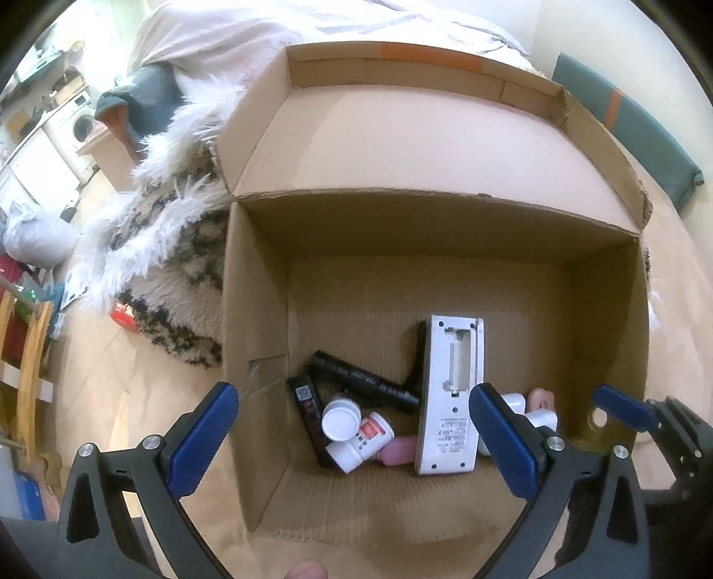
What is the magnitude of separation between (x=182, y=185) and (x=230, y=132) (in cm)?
10.0

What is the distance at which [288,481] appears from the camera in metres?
0.17

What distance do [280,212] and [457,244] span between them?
0.409 feet

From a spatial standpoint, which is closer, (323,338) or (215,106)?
(215,106)

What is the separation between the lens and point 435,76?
0.597 ft

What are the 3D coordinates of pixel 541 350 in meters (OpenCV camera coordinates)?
(0.174, 0.044, 0.209)

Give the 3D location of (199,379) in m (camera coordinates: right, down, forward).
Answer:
(-0.147, 0.073, 0.224)

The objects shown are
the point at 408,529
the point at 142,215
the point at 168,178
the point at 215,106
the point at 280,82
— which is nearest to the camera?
the point at 408,529

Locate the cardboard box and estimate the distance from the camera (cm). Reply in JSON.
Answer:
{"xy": [446, 214], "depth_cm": 13.8}

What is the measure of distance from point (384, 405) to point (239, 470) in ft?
0.40

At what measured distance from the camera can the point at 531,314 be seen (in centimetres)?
21.3

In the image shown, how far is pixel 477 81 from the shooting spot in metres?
0.18

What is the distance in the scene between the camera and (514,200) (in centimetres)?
11.7

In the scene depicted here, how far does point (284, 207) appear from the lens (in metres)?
0.13

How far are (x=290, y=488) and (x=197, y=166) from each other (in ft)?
0.84

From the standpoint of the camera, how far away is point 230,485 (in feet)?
0.59

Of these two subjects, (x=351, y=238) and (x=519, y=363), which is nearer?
(x=351, y=238)

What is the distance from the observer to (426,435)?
0.17 m

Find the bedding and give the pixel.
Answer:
[357,27]
